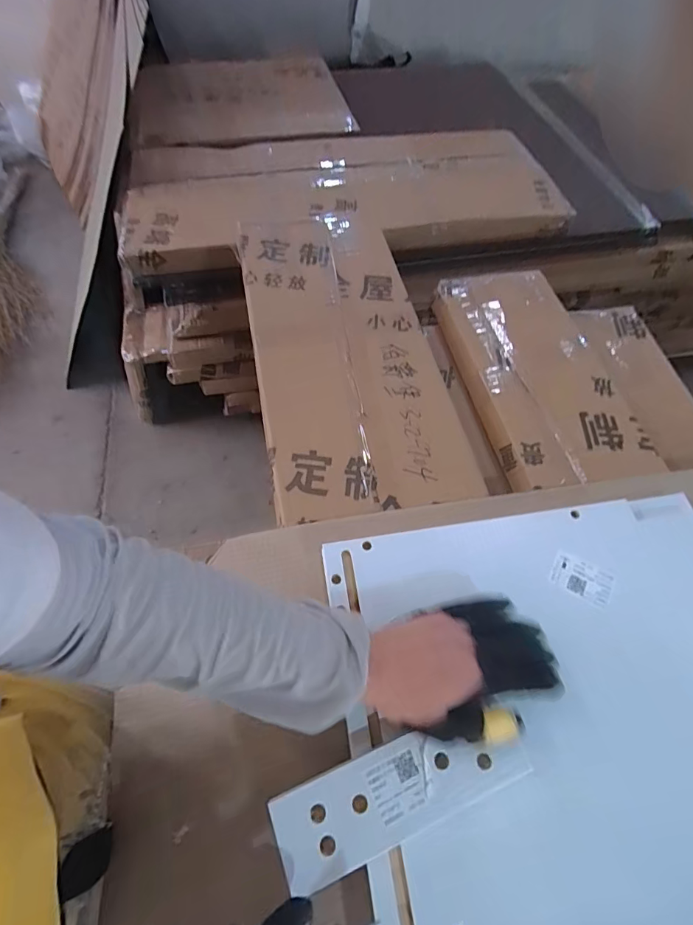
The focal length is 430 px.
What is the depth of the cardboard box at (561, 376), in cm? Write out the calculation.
Opposite edges: (488, 275), (591, 482)
Real size ~ 33.9 cm
Apparent size = sqrt((591 - 488)**2 + (482 - 275)**2) = 231 px
Distance from the camera = focal length * real size / apparent size = 430 * 33.9 / 231 = 63.1 cm
